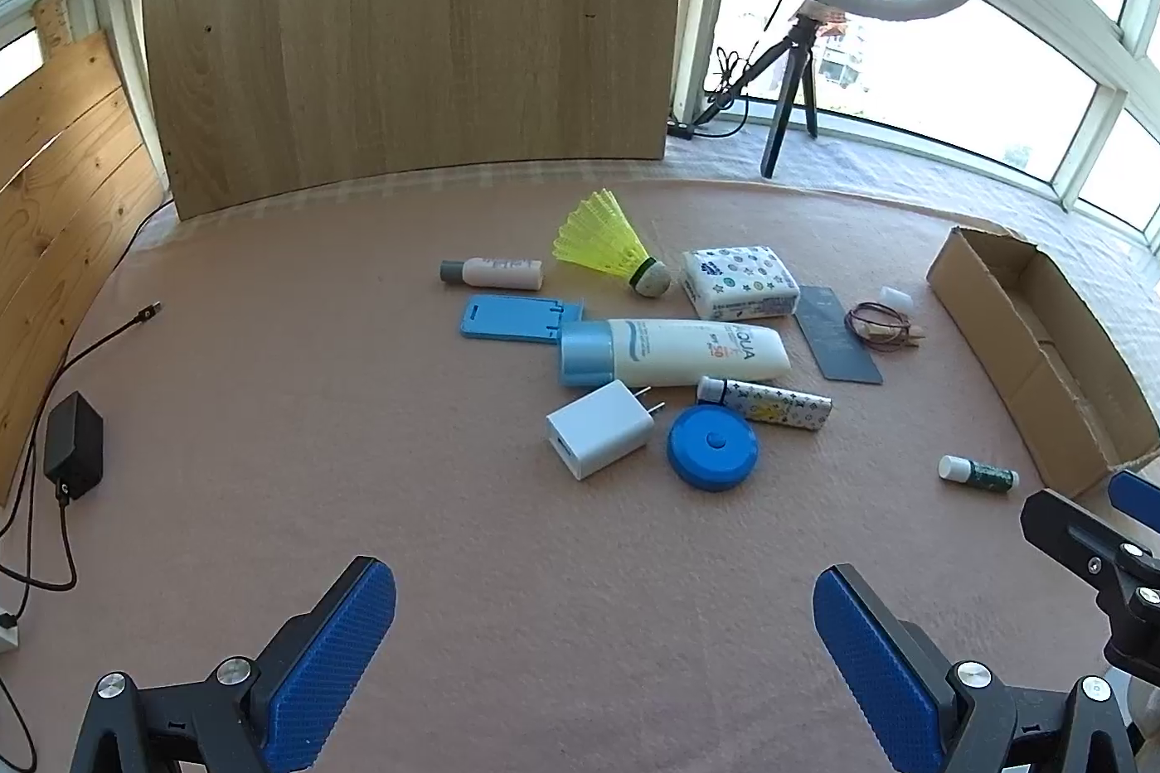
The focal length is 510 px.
1. Seen from the wrist camera, is moving the white charger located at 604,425 toward the cardboard box located at 1032,358 a move to the right or to the left?
right
2. Is the white charger narrow enough for fingers limited to a 3 cm opening? Answer yes or no.
no
